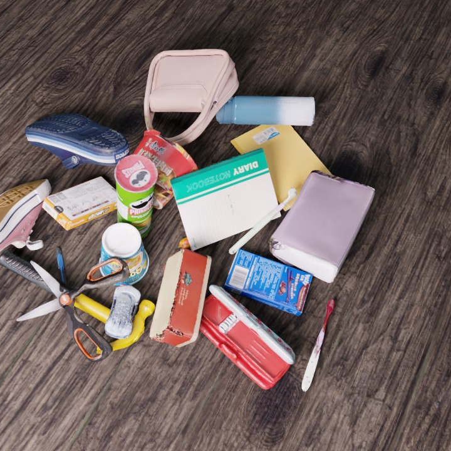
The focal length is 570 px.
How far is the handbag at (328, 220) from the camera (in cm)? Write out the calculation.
Endpoints: (343, 178), (298, 268)
Real span: about 20.1 cm
Span in pixels = sqrt((343 - 298)^2 + (268 - 178)^2) = 101 px
Distance from the camera = focal length * real span / span in pixels = 570 * 20.1 / 101 = 113.4 cm
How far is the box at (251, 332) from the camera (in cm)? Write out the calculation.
Endpoints: (204, 300), (285, 373)
Real span: about 19.7 cm
Span in pixels = sqrt((285 - 204)^2 + (373 - 300)^2) = 109 px
Distance from the camera = focal length * real span / span in pixels = 570 * 19.7 / 109 = 103.0 cm
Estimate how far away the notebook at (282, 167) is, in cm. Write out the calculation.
Endpoints: (247, 131), (299, 192)
Real span: about 17.7 cm
Span in pixels = sqrt((299 - 247)^2 + (192 - 131)^2) = 80 px
Distance from the camera = focal length * real span / span in pixels = 570 * 17.7 / 80 = 126.1 cm
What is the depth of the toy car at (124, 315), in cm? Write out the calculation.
Endpoints: (130, 285), (115, 338)
Real span: about 10.0 cm
Span in pixels = sqrt((130 - 115)^2 + (338 - 285)^2) = 55 px
Distance from the camera = focal length * real span / span in pixels = 570 * 10.0 / 55 = 103.6 cm
